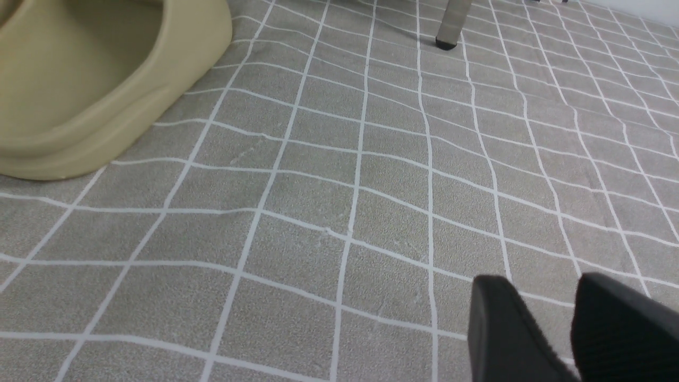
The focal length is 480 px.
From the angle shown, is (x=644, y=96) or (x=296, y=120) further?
(x=644, y=96)

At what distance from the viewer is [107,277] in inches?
9.48

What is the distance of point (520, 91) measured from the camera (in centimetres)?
47.2

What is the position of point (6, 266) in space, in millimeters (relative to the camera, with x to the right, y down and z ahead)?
(-169, 33, 237)

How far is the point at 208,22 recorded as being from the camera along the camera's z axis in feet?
1.203

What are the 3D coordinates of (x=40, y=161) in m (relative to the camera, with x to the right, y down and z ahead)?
(-0.169, -0.021, 0.264)

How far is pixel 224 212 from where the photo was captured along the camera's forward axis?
0.932 ft

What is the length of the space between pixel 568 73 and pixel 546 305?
342 millimetres

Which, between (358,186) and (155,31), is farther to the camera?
(155,31)

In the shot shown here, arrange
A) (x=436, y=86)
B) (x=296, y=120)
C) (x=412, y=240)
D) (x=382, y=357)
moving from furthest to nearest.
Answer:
1. (x=436, y=86)
2. (x=296, y=120)
3. (x=412, y=240)
4. (x=382, y=357)

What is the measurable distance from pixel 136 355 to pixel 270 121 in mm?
197

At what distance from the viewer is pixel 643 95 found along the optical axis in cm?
52.0

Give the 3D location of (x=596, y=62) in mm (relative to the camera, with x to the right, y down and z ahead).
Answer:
(289, -160, 566)

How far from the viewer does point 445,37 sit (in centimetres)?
51.0

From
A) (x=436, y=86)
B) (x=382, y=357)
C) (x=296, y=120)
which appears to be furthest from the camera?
(x=436, y=86)

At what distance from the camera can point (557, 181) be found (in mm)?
372

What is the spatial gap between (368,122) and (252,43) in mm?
145

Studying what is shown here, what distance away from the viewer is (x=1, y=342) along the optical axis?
0.208 meters

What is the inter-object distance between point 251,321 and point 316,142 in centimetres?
15.6

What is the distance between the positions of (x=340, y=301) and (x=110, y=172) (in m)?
0.163

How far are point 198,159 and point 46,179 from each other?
85 millimetres

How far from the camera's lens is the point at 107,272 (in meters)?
0.243

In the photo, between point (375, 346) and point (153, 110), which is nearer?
point (375, 346)
